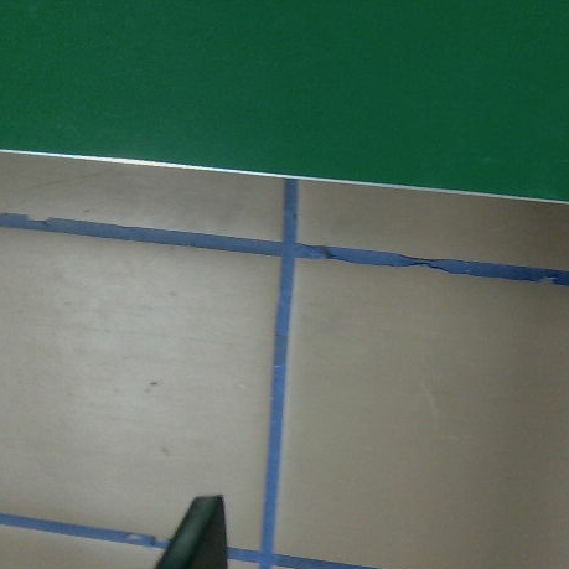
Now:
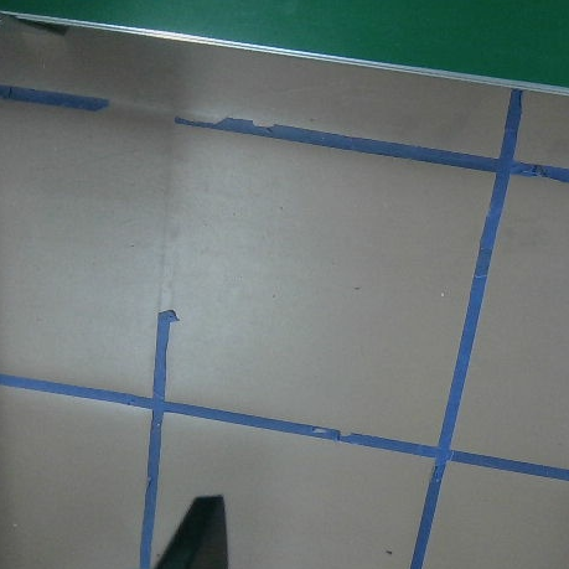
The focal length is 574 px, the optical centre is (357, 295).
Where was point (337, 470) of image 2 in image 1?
out of view
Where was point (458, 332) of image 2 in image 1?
[264, 426]
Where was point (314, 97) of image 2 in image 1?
[86, 188]
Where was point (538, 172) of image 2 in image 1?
[325, 254]
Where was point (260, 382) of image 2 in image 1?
[66, 486]
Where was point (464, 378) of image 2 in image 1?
[277, 475]
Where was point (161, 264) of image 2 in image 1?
out of view
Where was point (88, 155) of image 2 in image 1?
out of view
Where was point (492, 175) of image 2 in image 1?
[277, 259]
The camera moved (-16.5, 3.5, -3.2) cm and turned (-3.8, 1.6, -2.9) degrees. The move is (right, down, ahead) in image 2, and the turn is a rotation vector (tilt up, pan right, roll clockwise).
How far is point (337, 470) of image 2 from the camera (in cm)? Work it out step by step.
Same point in image 1: out of view, so can't triangulate
Depth by eye ~ 49.6 cm
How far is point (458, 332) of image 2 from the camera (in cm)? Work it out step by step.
Same point in image 1: (264, 426)
Lens distortion: small
Corrected for the turn = (264, 426) rotated by (3.8, -1.6, 2.9) degrees = (243, 382)
Shift in x = 243 - 458 = -215 px
Pixels from centre = 243 - 357 = -114 px
Depth = (focal length * move right - pixels from centre * move ahead) / shift = (574 * (-16.5) - (-114) * (-3.2)) / (-215) = (-9471 - 364.8) / (-215) = -9835.8 / (-215) = 45.7 cm
